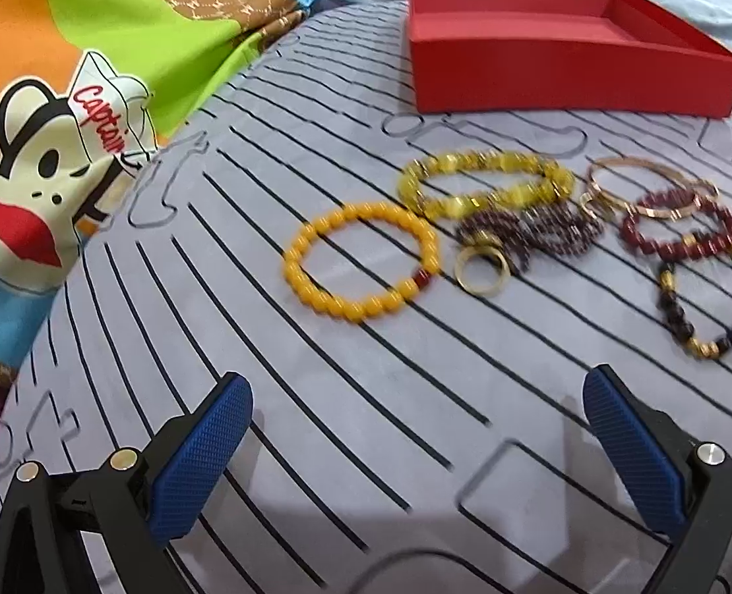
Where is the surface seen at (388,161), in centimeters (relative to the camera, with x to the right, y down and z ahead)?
(1.1, -7.1, 20.5)

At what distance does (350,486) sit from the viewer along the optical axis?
118 millimetres

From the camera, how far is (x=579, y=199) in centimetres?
16.9

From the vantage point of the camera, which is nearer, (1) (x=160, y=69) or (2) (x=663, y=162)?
(2) (x=663, y=162)

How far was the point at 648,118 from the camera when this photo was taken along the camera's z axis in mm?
196

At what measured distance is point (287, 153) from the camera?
0.738 feet

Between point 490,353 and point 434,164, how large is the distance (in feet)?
0.342

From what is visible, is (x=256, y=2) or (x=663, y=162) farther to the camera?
(x=256, y=2)

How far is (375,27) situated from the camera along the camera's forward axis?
1.145 ft

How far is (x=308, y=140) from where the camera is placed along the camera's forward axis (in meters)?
0.230

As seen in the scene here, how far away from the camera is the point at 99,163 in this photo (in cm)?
26.8

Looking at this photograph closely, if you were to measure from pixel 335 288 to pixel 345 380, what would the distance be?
0.041 meters

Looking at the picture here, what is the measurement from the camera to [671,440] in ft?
0.215

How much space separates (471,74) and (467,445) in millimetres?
192

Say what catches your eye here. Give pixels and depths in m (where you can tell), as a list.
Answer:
- red box (572, 43): 0.170 m
- yellow bead bracelet (359, 263)

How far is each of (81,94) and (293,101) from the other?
0.188 meters

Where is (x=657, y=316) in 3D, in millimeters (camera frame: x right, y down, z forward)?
(112, 11, 128)

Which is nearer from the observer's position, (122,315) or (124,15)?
(122,315)
